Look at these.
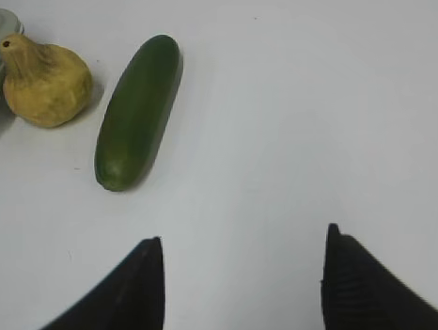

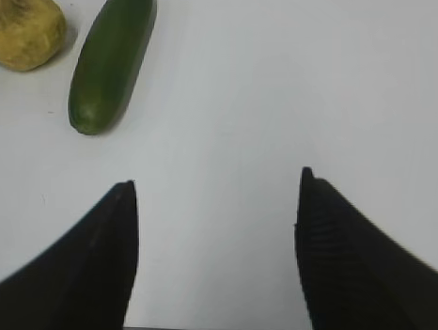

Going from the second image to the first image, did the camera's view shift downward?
no

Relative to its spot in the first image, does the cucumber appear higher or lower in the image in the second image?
higher

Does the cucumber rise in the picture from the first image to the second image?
yes

